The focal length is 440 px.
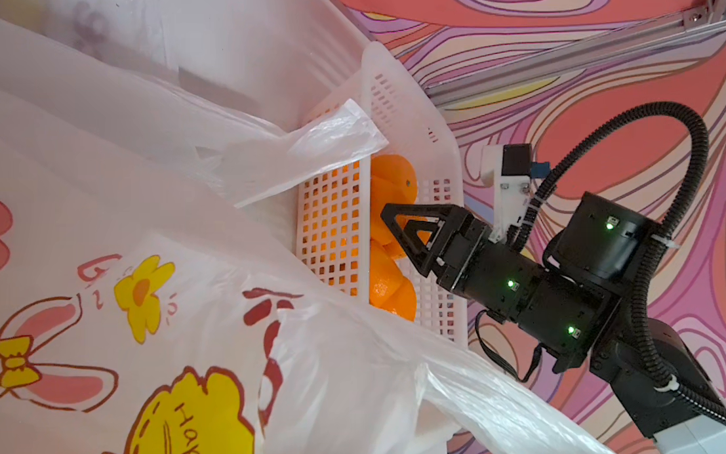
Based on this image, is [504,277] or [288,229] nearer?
[504,277]

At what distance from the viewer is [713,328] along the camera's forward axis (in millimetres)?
633

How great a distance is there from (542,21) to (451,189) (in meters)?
0.311

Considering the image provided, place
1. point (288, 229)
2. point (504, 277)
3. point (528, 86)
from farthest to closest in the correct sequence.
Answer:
point (528, 86), point (288, 229), point (504, 277)

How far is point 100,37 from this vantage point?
288 millimetres

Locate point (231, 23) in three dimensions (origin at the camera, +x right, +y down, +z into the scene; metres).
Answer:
(-0.118, -0.169, 0.401)

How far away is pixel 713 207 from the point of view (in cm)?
65.7

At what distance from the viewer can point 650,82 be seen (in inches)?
28.60

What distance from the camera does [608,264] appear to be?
1.180 ft

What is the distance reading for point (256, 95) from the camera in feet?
1.375

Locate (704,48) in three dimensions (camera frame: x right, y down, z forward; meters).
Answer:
(0.517, -0.251, 0.699)

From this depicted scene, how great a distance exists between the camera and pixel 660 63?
725mm

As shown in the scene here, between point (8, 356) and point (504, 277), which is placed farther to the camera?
point (504, 277)

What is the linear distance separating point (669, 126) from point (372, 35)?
1.567ft

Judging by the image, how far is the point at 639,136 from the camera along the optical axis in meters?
0.720

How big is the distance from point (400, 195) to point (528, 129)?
383 mm

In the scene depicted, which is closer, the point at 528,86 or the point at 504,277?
the point at 504,277

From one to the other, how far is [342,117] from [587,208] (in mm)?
217

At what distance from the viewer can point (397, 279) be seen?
483 millimetres

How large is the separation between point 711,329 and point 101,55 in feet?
2.583

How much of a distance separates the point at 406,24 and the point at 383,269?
396mm

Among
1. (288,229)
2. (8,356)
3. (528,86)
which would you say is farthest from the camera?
(528,86)

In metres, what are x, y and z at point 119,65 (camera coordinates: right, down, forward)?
(-0.164, -0.100, 0.297)
